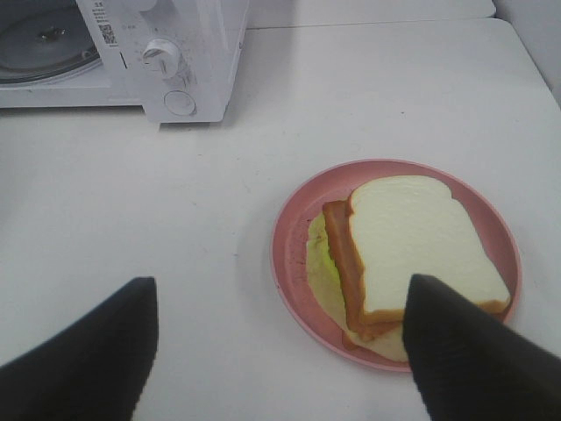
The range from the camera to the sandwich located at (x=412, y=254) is 345 millimeters.
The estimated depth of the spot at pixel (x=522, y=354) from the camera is 79 millimeters.
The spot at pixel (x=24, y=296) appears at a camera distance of 414 millimeters.
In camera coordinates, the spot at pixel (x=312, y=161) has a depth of 499 millimeters.
